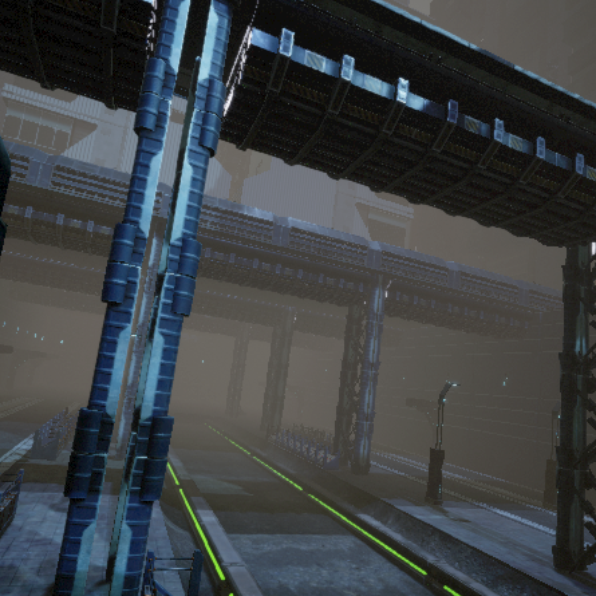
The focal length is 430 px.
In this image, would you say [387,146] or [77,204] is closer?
[387,146]

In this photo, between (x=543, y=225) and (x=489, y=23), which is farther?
(x=489, y=23)

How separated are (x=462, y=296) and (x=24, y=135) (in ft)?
147

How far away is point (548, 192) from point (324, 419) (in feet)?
162

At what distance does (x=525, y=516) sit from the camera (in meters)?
19.8

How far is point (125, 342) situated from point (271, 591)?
29.0 ft

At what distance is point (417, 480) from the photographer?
83.3ft

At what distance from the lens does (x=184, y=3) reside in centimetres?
797

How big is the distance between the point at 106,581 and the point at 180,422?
138ft

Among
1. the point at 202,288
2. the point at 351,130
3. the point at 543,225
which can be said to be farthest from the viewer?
the point at 202,288

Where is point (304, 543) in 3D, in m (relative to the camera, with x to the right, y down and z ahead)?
(0.22, 9.04, 15.21)

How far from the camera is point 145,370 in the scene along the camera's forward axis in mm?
9116

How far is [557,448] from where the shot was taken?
541 inches

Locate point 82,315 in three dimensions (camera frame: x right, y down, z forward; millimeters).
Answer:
(-36576, 3123, 70727)

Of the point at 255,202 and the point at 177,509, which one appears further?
the point at 255,202

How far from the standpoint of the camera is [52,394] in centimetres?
5038

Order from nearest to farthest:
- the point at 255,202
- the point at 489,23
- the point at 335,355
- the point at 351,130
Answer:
1. the point at 351,130
2. the point at 255,202
3. the point at 335,355
4. the point at 489,23

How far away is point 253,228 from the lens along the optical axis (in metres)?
23.4

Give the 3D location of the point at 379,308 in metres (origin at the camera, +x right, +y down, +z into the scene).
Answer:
(4.91, 0.75, 26.40)

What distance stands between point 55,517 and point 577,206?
16.8 m

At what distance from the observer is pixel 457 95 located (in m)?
10.2

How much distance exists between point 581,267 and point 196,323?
4312 centimetres

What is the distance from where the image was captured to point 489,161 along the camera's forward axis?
1071cm
